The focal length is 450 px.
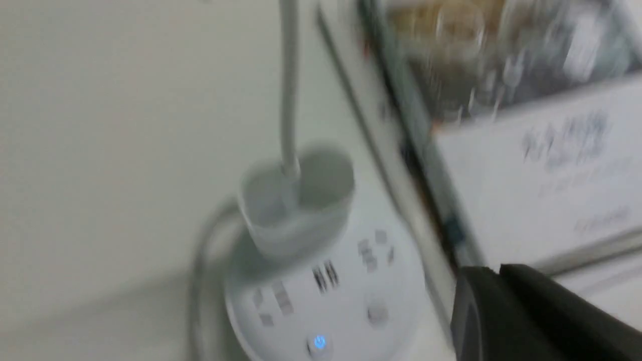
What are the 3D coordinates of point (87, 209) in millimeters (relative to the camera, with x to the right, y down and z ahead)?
(-192, 19, 371)

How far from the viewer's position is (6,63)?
1.366ft

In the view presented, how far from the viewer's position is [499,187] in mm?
341

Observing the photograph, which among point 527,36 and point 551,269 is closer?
point 551,269

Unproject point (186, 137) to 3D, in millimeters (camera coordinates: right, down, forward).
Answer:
(-120, -43, 398)

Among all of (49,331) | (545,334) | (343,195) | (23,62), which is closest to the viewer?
(545,334)

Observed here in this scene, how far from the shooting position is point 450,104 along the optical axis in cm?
36.5

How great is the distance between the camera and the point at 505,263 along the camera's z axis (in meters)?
0.312

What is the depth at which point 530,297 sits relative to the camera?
0.100 metres

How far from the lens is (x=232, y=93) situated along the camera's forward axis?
415 millimetres

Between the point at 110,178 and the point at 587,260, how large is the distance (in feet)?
1.253

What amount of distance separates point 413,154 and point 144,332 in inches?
10.03

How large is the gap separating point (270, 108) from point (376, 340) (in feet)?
0.727

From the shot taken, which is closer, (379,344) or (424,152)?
(379,344)

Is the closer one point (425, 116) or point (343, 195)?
point (343, 195)

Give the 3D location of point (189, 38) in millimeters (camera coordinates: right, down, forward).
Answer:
(-127, -140, 433)

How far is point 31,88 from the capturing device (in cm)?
40.9

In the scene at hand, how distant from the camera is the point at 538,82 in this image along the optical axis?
37.3 cm

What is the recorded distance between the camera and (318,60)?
43.1cm

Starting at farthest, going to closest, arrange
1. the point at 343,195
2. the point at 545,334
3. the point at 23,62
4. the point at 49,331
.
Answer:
the point at 23,62
the point at 49,331
the point at 343,195
the point at 545,334

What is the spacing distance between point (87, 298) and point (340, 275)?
194 mm

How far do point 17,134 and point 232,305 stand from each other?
0.251 m

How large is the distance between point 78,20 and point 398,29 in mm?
303
